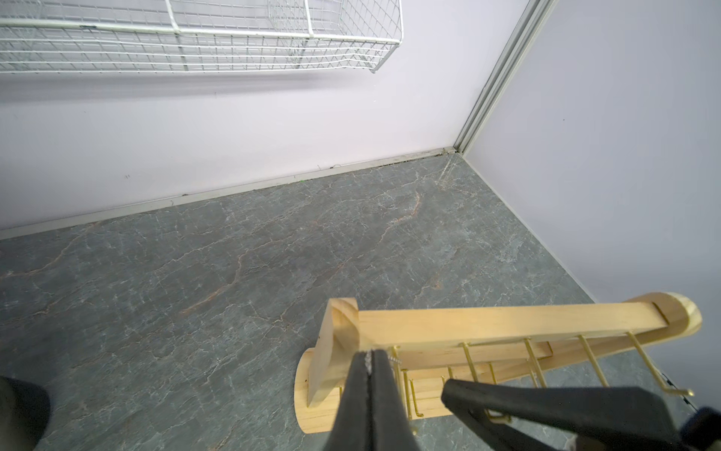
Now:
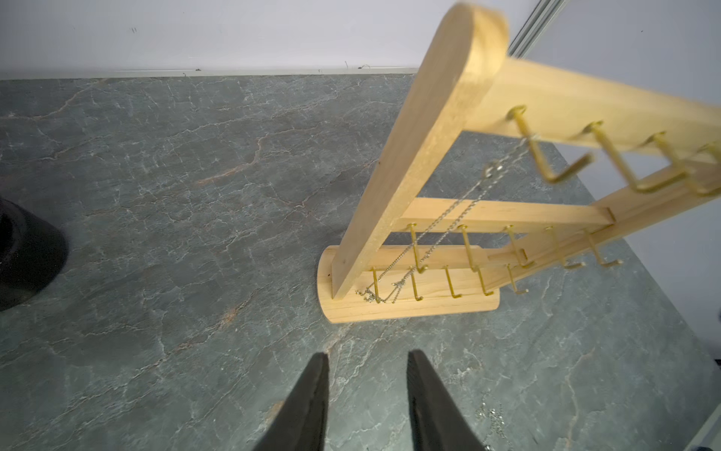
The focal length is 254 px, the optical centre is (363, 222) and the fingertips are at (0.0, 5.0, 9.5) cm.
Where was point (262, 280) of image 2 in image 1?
[242, 410]
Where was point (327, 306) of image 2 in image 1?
[302, 415]
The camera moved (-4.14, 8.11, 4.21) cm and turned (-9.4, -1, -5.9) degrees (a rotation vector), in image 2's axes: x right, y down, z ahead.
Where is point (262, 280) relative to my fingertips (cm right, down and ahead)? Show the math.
In image 1: (242, 410)
Lens distortion: small, but non-square pixels can throw off triangulation
Estimated depth ≈ 29.7 cm
Right of the camera ≈ -11.9 cm
Down from the camera ≈ 6.4 cm
Offset = (right, down, depth) - fingertips = (-11.9, 6.4, 29.7) - (0.0, 5.0, 9.5) = (-11.9, 1.4, 20.2) cm
Between the fingers? no
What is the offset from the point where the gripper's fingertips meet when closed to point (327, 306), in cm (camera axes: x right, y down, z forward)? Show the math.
In image 1: (302, 415)
Lens distortion: small, but non-square pixels can throw off triangulation
Estimated depth ≈ 29.0 cm
Right of the camera ≈ -4.1 cm
Down from the camera ≈ 9.0 cm
Offset = (right, down, depth) - fingertips = (-4.1, 9.0, 29.0) - (0.0, 5.0, 9.5) = (-4.1, 4.0, 19.5) cm
Between the fingers? no
